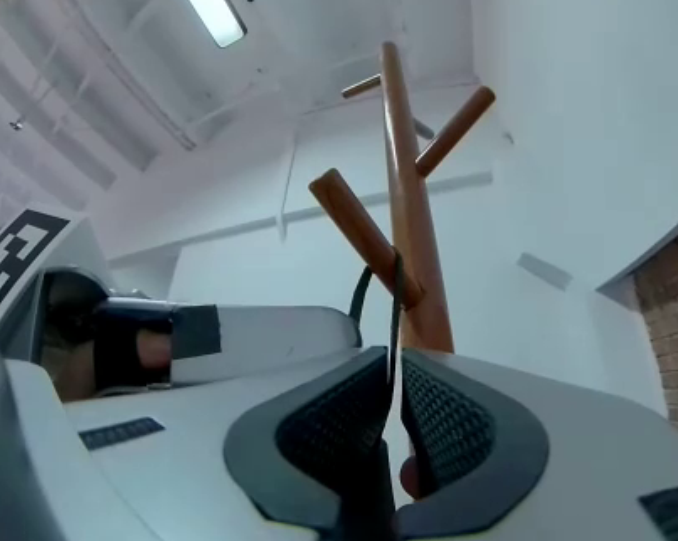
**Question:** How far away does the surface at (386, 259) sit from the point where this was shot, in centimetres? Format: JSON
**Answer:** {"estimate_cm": 13.5}

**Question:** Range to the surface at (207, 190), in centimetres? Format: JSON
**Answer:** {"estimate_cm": 206.9}

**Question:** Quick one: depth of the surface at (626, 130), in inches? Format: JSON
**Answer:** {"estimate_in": 12.3}

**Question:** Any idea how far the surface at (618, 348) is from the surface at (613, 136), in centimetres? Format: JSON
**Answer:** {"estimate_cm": 69.6}

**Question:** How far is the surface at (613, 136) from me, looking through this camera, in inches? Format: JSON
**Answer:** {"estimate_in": 14.6}

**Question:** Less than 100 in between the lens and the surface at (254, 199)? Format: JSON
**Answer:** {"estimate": true}

